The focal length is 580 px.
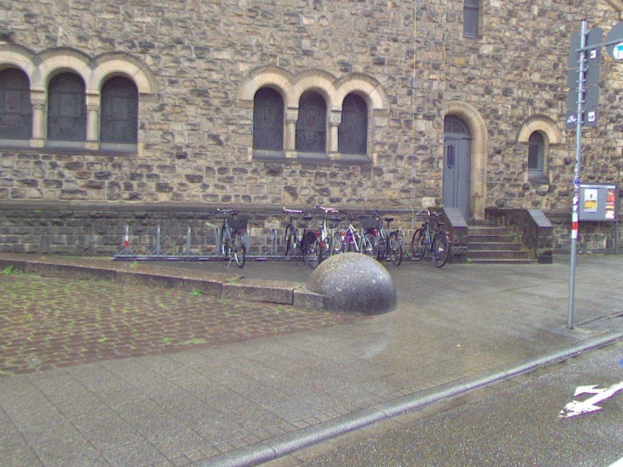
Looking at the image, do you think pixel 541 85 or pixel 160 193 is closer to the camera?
pixel 160 193

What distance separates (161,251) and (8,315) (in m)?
5.59

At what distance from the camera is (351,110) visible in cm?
1380

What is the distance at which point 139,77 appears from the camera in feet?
39.7

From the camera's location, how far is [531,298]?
28.9 ft

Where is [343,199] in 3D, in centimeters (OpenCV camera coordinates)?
(76, -76, 1343)

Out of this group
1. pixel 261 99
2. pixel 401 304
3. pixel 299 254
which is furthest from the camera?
pixel 261 99

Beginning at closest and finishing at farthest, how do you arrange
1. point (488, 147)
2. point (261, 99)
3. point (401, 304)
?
1. point (401, 304)
2. point (261, 99)
3. point (488, 147)

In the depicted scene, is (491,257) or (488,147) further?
(488,147)

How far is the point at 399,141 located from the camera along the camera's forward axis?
45.0 feet

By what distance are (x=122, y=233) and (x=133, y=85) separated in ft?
10.2

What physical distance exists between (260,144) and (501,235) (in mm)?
6190

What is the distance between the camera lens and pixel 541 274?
11.4 metres

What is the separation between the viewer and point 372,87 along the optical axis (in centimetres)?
1347

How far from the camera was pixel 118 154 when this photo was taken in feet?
39.6

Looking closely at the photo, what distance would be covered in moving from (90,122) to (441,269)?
7.79 meters

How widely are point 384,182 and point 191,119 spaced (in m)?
4.67

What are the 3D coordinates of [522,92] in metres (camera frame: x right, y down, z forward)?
(5.80, -3.72, 15.76)

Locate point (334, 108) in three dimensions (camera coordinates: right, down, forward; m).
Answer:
(0.54, -2.78, 13.33)

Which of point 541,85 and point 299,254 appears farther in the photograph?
point 541,85

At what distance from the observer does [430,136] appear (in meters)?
14.0

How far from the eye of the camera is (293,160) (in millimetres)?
13000

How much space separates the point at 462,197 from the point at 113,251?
29.7 feet
